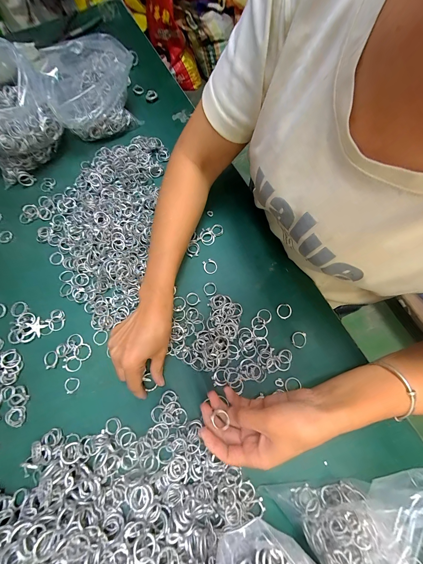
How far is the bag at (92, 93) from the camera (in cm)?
44.5
